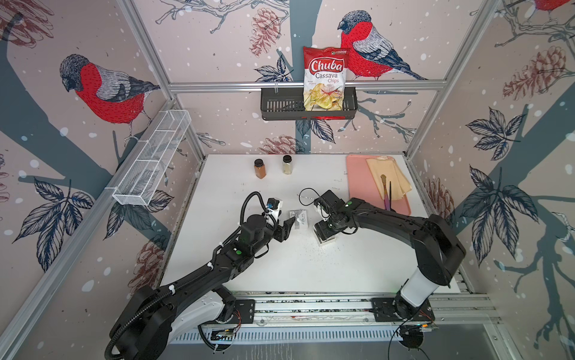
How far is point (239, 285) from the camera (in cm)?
81.4
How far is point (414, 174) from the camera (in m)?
1.195
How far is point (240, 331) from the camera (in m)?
0.716
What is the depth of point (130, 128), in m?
0.761
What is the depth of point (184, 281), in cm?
47.3
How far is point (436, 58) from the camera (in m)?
0.883
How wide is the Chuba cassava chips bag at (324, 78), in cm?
16.2
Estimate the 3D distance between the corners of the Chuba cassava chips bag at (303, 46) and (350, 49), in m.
0.183
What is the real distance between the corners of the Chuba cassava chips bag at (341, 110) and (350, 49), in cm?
23.3
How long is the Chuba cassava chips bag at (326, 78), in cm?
24.1
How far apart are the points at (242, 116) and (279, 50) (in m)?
0.358
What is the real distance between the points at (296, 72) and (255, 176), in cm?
53.6
